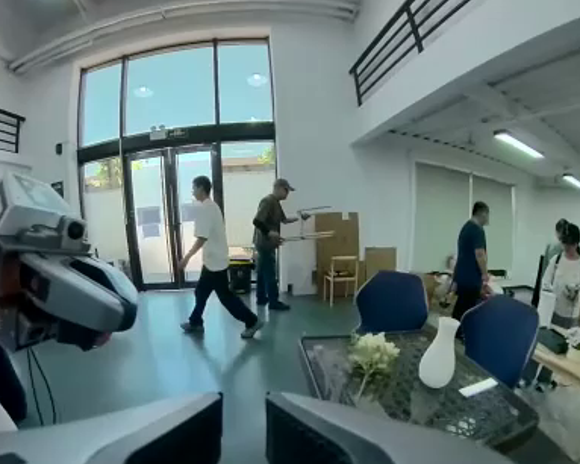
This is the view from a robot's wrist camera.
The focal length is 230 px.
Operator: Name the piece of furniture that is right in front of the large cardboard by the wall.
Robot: A small wooden chair
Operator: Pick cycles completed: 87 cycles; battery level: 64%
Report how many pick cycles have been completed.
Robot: 87 cycles
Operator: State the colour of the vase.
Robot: The vase is white.
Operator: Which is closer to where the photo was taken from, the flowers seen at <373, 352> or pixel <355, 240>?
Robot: flowers seen at <373, 352>
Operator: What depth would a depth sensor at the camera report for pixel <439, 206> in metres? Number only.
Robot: 4.24
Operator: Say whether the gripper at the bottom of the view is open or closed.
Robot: Open
